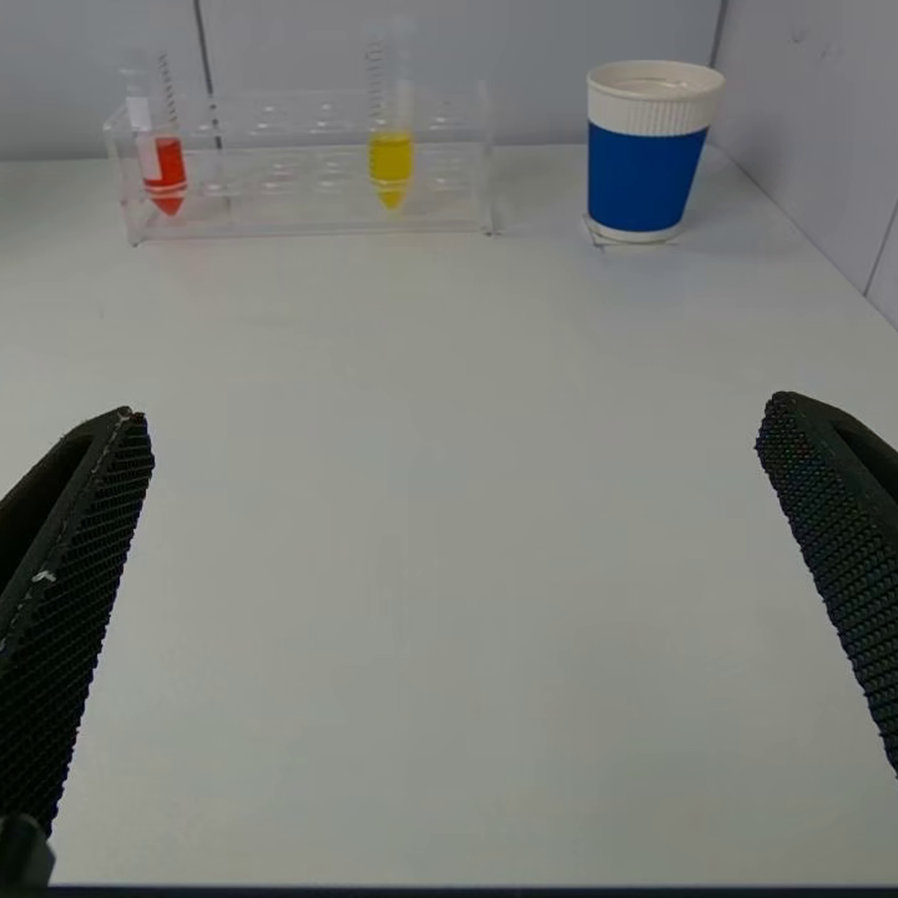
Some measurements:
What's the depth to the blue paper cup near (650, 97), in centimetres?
About 44.0 centimetres.

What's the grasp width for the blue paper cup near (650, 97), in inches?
About 2.5 inches.

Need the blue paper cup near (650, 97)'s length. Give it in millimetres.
About 108 millimetres.

